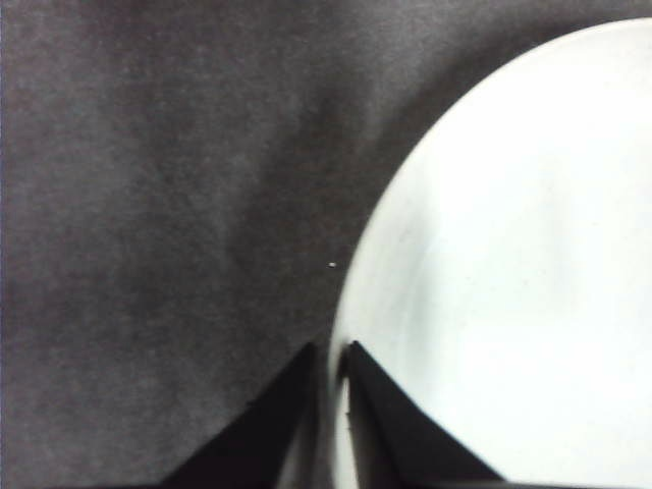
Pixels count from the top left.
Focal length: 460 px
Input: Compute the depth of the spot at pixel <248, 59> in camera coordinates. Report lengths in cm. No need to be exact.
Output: 14 centimetres
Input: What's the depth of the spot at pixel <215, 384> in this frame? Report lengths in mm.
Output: 138 millimetres
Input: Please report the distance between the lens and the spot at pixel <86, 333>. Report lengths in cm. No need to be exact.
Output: 13 centimetres
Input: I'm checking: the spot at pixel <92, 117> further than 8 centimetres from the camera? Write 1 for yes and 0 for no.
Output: 1
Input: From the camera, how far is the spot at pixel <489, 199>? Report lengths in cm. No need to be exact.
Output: 14 centimetres
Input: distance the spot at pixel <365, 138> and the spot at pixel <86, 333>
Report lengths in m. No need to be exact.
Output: 0.10 metres
